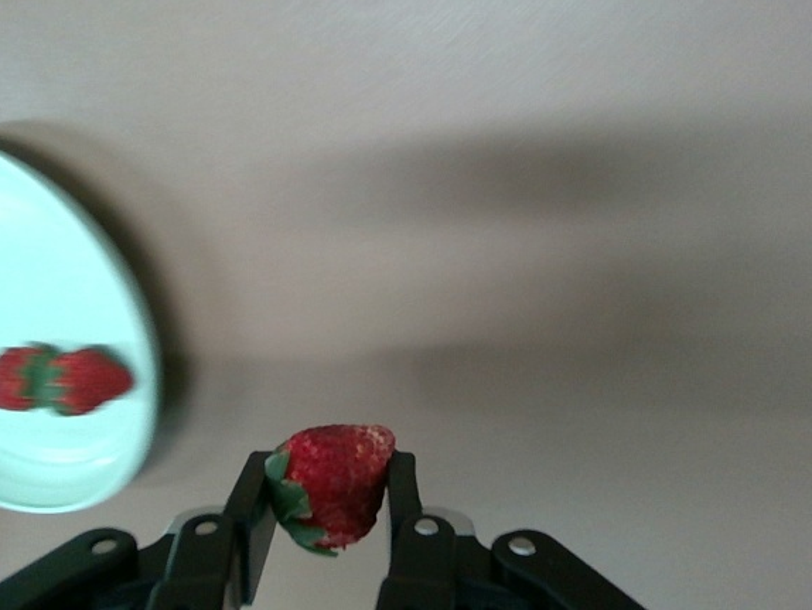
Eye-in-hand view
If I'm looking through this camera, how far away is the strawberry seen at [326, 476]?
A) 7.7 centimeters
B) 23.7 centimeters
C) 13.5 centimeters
C) 13.5 centimeters
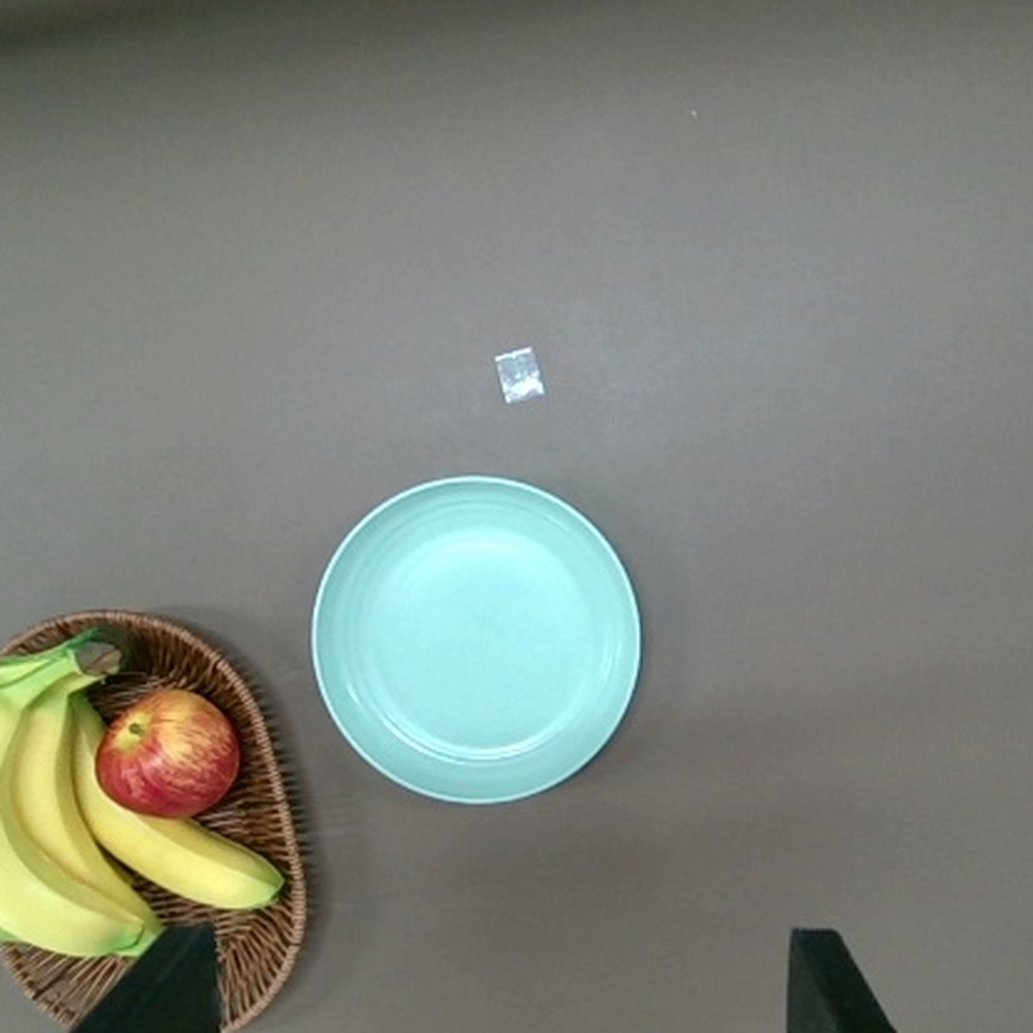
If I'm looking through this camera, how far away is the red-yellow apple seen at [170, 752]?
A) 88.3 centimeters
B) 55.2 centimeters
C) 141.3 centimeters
B) 55.2 centimeters
